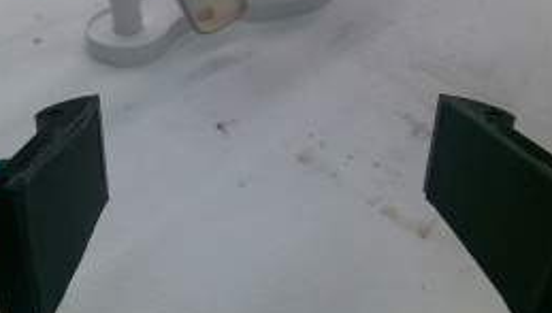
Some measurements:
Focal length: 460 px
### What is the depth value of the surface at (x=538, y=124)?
Roughly 30.0 centimetres from the viewpoint.

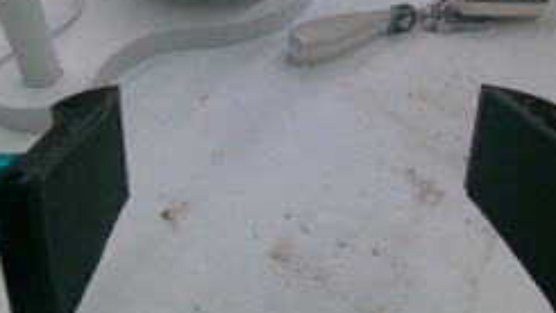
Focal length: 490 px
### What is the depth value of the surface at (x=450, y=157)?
Roughly 24.8 centimetres from the viewpoint.

